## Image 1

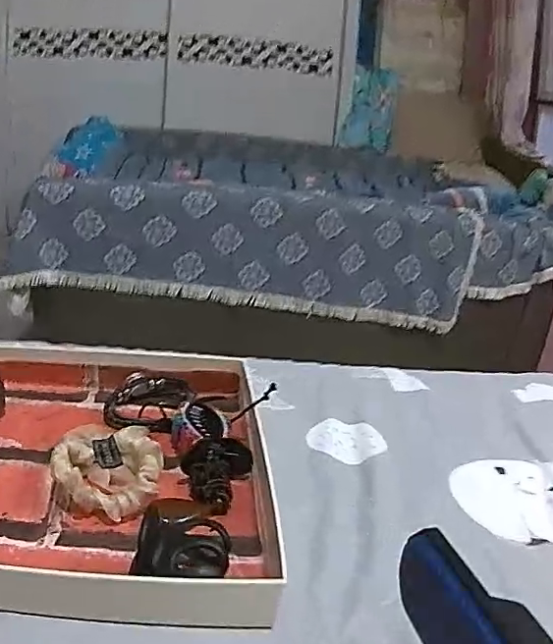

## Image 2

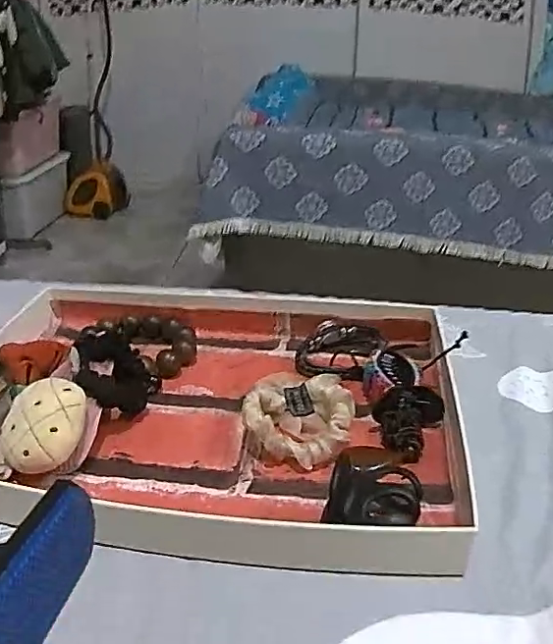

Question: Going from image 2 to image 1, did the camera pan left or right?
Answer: right

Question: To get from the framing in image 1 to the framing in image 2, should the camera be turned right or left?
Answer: left

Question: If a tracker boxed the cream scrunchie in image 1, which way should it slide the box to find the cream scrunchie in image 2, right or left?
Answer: right

